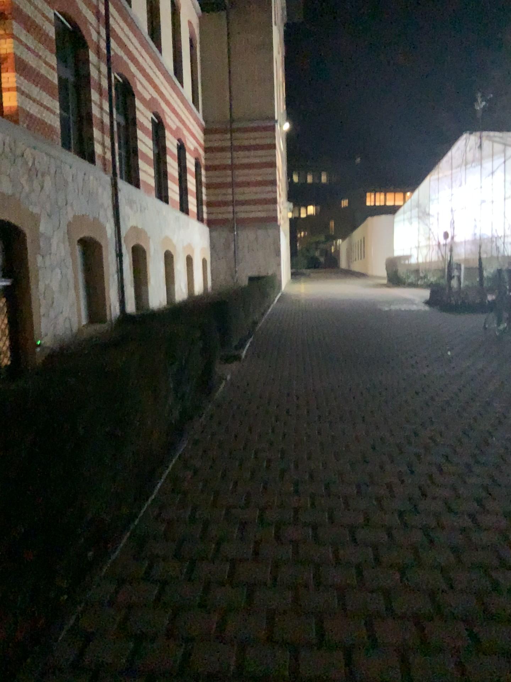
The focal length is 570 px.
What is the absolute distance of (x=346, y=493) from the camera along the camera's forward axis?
3.47 m

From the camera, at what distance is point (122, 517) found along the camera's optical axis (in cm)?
319

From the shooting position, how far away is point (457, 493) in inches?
135

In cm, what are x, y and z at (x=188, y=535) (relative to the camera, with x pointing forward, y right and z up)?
(298, -34, -106)

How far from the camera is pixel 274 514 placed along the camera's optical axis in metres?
3.20

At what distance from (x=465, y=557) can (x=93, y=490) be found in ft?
6.34

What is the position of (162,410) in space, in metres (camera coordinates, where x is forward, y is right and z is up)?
(4.50, -0.73, -0.61)

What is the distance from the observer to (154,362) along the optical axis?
427 cm

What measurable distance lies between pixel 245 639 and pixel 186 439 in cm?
245

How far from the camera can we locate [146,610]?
7.69 feet

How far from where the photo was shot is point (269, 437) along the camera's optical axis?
4539mm

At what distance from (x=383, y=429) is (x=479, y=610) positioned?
2.41 meters

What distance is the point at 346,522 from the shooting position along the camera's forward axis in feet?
10.2

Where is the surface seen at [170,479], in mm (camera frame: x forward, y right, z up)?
(3705, -549, -952)

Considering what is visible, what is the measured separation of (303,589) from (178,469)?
1.59 m

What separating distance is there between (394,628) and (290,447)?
6.88ft

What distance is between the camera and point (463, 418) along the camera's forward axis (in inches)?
193
